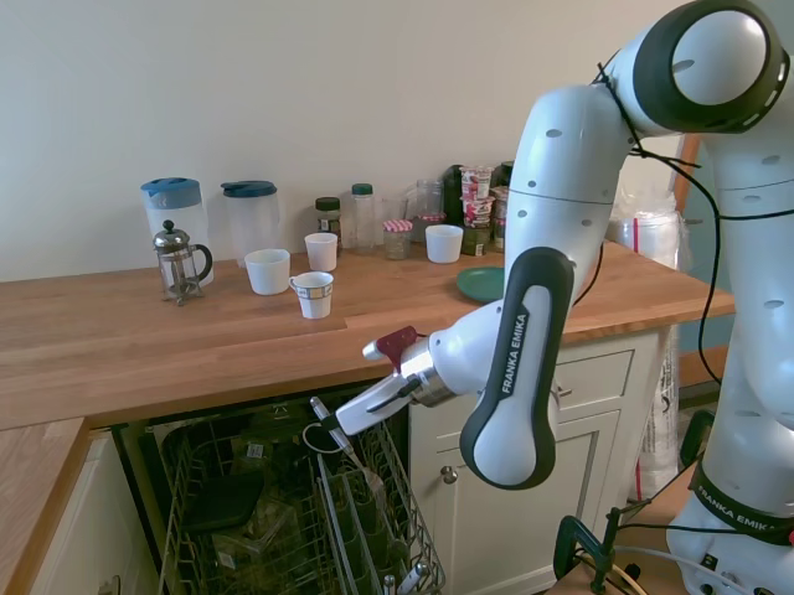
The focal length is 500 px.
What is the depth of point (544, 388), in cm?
49.0
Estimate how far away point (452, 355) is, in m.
0.591
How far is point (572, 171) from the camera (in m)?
0.475
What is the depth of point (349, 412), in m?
0.591
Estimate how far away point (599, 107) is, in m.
0.465
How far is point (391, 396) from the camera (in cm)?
56.8
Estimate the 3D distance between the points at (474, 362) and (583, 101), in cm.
29.5
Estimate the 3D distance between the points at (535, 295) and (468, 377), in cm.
15.5
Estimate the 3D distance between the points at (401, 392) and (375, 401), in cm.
3.3
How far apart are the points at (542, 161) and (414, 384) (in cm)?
29.6
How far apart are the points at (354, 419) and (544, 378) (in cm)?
22.9
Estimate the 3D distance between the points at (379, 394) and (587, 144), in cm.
34.6
